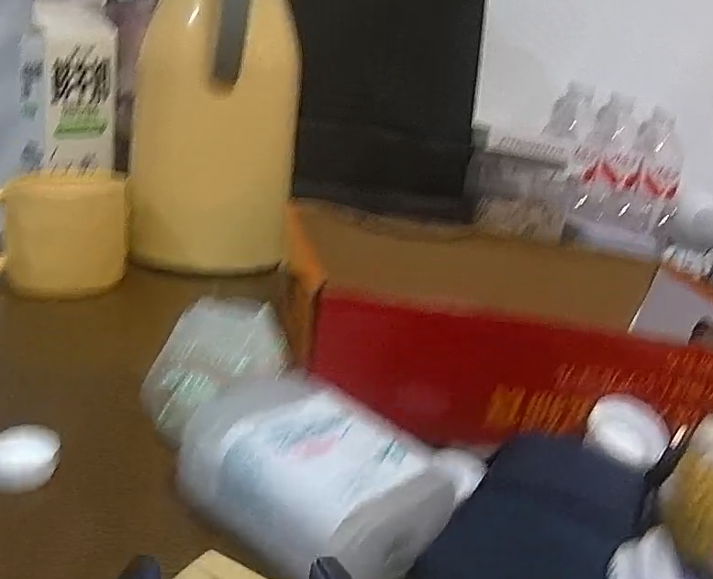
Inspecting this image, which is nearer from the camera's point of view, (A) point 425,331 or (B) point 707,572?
(B) point 707,572

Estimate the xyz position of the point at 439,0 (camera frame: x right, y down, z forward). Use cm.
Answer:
(9.3, -29.8, 66.0)

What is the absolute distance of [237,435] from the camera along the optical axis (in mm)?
228

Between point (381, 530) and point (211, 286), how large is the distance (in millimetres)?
353

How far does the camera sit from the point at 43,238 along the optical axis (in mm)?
450

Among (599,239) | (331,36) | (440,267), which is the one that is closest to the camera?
(440,267)

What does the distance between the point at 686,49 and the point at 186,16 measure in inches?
26.80

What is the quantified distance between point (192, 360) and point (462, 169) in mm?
496

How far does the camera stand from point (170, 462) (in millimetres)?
280

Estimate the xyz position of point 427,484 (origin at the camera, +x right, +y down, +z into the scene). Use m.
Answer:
(0.025, 0.064, 0.224)

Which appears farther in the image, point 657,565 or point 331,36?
point 331,36

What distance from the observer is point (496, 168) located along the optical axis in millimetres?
708

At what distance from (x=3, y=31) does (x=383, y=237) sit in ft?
1.758

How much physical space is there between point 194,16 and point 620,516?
0.459 m

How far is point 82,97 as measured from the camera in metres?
0.583

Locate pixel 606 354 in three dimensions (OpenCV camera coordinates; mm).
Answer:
(123, 28, 319)

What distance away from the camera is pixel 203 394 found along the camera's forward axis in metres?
0.273

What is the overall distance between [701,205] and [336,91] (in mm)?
505

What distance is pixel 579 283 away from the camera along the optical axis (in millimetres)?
560

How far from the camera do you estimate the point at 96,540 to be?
0.221m

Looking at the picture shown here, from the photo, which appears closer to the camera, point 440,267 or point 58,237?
point 58,237

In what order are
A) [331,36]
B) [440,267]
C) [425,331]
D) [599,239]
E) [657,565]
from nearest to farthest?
[657,565] → [425,331] → [440,267] → [331,36] → [599,239]

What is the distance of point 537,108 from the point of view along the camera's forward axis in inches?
32.58
